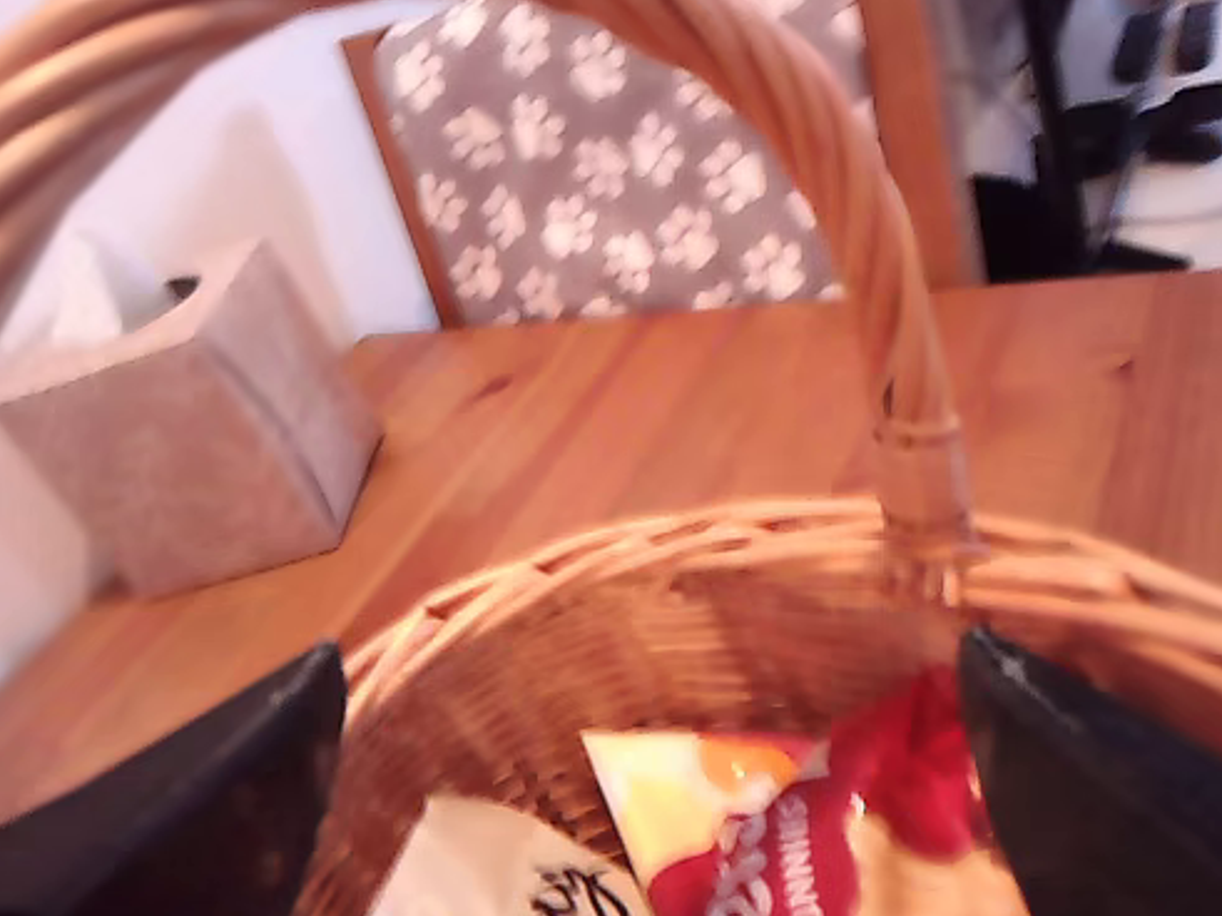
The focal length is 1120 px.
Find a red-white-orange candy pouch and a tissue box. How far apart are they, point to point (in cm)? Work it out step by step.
Red-white-orange candy pouch: pixel (857, 874), depth ≈ 20.2 cm
Tissue box: pixel (185, 444), depth ≈ 50.0 cm
Difference in the image plane ≈ 24.3 cm
Depth difference = 50.0 - 20.2 = 29.8 cm
Total distance = √(difference in the image plane² + depth difference²) = √(24.3² + 29.8²) = 38.5 cm
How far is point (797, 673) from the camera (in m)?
0.243
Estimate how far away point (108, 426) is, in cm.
49.7
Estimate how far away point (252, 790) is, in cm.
10.7
